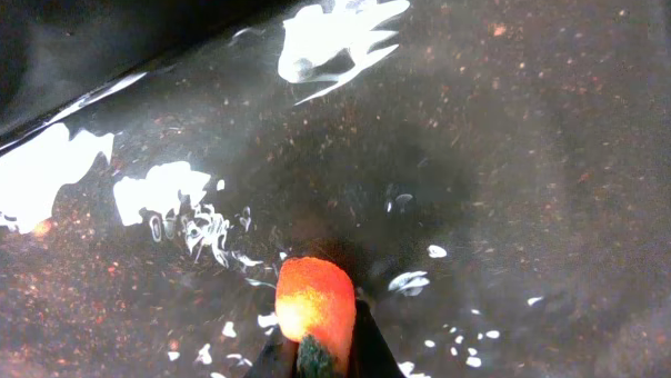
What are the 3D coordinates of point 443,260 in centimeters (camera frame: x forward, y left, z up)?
(9.5, -2.8, -1.9)

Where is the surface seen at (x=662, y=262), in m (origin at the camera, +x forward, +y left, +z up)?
(0.096, -0.086, -0.019)

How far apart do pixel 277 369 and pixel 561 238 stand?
7.8 centimetres

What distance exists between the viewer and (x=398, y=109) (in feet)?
0.273

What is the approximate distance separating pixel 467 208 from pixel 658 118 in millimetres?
48

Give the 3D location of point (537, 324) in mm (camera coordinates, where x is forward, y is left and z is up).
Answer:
(102, -57, -38)

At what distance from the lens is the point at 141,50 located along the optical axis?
0.255ft

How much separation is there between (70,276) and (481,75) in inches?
4.54

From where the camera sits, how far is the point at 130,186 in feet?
0.285

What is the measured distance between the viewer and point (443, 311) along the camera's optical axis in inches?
3.93

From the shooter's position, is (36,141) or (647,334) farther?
(647,334)

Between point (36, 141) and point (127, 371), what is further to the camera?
point (127, 371)

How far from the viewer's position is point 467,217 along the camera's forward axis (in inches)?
3.61

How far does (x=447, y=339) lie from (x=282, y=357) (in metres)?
0.058

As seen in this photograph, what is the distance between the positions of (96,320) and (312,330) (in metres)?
0.069

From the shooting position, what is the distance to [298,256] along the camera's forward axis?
9.3cm

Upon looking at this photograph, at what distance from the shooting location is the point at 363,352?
6.5 cm

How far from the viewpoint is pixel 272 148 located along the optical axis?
0.279 ft

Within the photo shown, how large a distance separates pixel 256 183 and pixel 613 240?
9.3 cm

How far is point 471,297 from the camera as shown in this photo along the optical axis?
0.099 m
